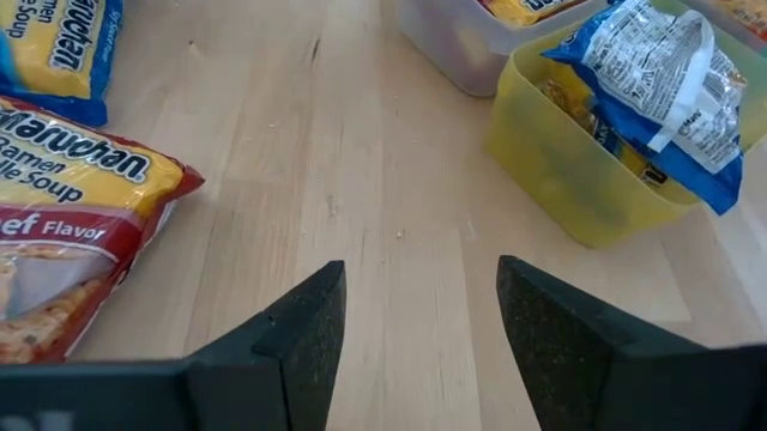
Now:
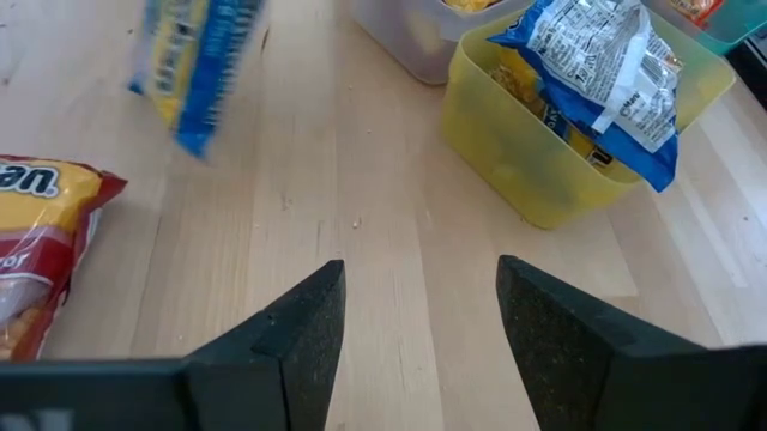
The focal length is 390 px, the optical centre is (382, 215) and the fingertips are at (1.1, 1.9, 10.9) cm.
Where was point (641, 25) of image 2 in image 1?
[704, 41]
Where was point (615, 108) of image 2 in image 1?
[674, 126]
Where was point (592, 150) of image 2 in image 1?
[645, 168]
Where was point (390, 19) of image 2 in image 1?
[437, 32]
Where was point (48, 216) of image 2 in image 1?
[130, 199]
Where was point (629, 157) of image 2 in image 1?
[688, 177]
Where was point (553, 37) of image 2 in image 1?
[608, 53]
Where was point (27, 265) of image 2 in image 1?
[101, 241]
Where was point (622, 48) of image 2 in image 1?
[683, 64]
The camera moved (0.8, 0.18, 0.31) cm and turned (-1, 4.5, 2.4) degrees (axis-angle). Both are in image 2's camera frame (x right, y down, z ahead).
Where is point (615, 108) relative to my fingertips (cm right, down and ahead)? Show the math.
In image 1: (674, 126)
Lens distortion: small, but the point shifts too little to triangulate reliably
Depth by eye ≈ 19.4 cm
Right of the camera = (x - centre x) * depth / focal length = (615 - 382) * 19.4 / 390 = 11.6 cm
Down from the camera = (y - centre y) * depth / focal length = (108 - 215) * 19.4 / 390 = -5.3 cm
Offset = (right, down, depth) - fingertips = (11.6, -5.3, 19.4) - (1.1, 1.9, 10.9) = (10.5, -7.2, 8.5) cm
Is that point where the fingertips would close? no
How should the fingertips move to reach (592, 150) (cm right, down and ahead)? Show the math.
In image 1: (645, 168)
Lens distortion: small, but the point shifts too little to triangulate reliably
Depth by eye ≈ 20.9 cm
Right of the camera = (x - centre x) * depth / focal length = (592 - 382) * 20.9 / 390 = 11.3 cm
Down from the camera = (y - centre y) * depth / focal length = (150 - 215) * 20.9 / 390 = -3.5 cm
Offset = (right, down, depth) - fingertips = (11.3, -3.5, 20.9) - (1.1, 1.9, 10.9) = (10.2, -5.4, 10.0) cm
Is that point where the fingertips would close? no
